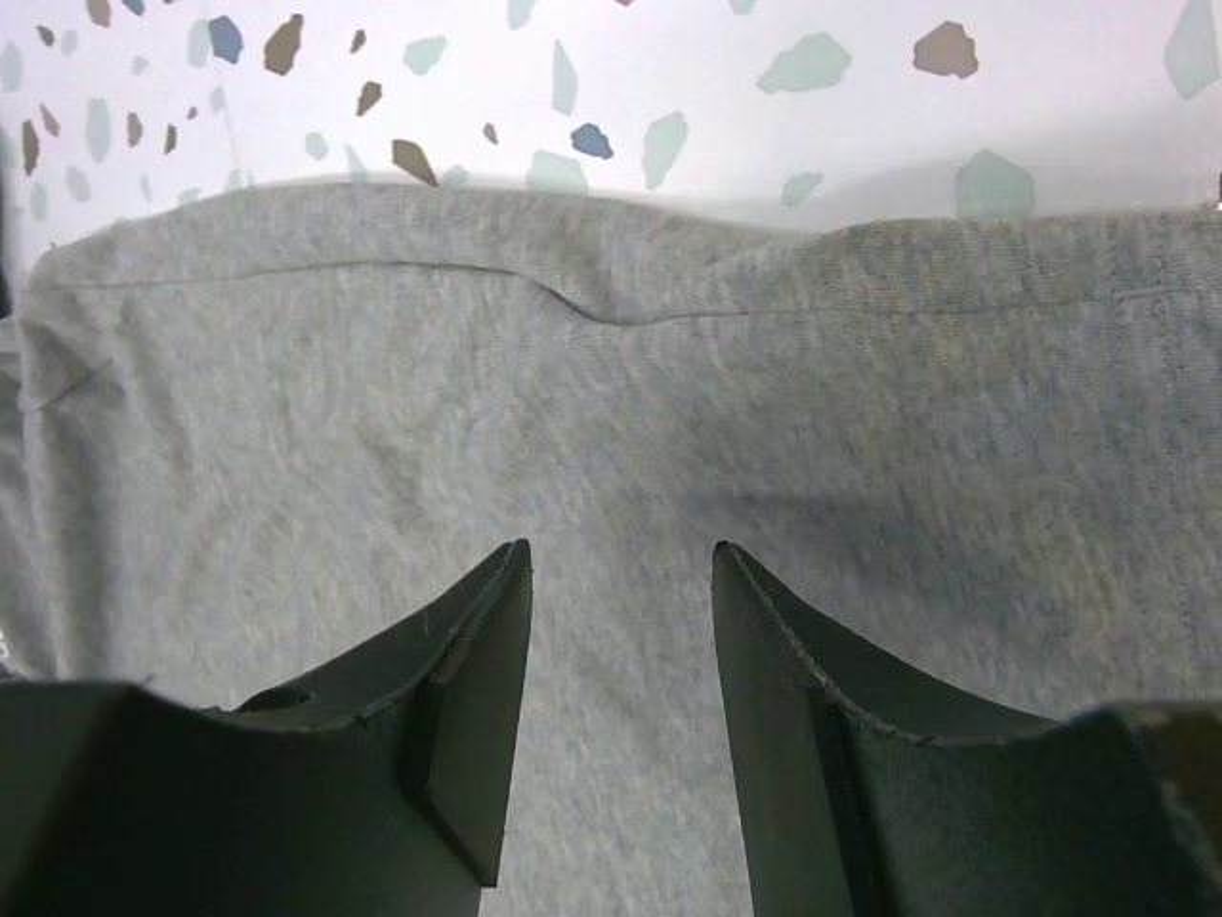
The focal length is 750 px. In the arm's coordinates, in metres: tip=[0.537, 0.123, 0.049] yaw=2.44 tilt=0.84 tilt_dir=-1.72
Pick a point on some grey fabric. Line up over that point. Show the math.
Grey fabric: at (287, 402)
Where the gripper would land: (686, 525)
Offset right in the image ≈ -0.139 m
Offset up in the image ≈ 0.023 m
Image right, in the arm's axes = (cos(yaw), sin(yaw)) = (cos(2.44), sin(2.44)) = (-0.764, 0.645)
Image up, in the arm's axes = (-sin(yaw), cos(yaw)) = (-0.645, -0.764)
Move = offset right * image right + offset up * image up = -0.139 * (-0.764, 0.645) + 0.023 * (-0.645, -0.764) = (0.091, -0.107) m
Goal = tip + move = (0.537, 0.123) + (0.091, -0.107) = (0.628, 0.016) m
Distance to move = sqrt(0.091^2 + (-0.107)^2) = 0.140 m
Already lined up (within 0.02 m)? 0.140 >= 0.02, so no
